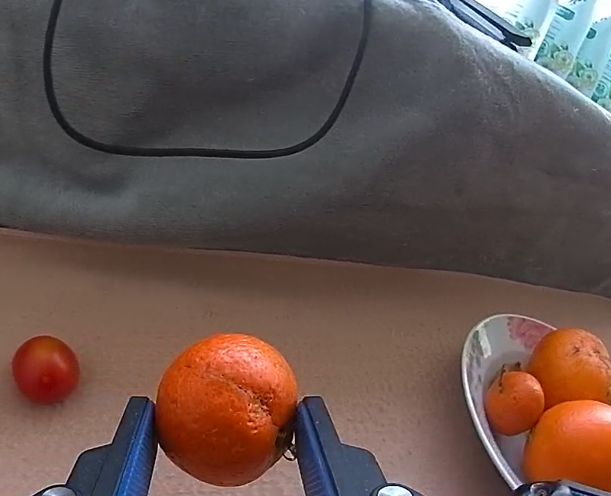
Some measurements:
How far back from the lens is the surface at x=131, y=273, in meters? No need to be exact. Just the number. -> 0.26
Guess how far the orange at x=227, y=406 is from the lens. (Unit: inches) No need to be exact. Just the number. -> 4
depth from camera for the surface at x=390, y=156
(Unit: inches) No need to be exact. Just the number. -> 10
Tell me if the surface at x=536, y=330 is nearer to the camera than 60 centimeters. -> Yes.
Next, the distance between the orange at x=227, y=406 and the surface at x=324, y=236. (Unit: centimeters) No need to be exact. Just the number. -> 19
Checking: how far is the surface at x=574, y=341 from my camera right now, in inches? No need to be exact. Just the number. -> 10
